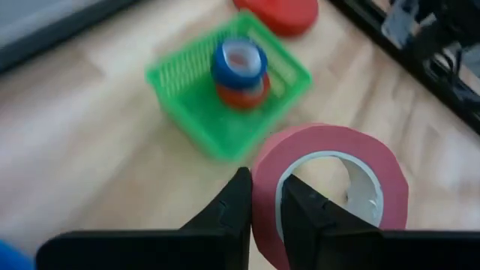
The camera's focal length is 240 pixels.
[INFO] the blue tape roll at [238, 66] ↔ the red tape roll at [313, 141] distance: 21.0 cm
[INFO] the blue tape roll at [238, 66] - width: 6.4 cm
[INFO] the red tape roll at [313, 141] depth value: 9.7 cm
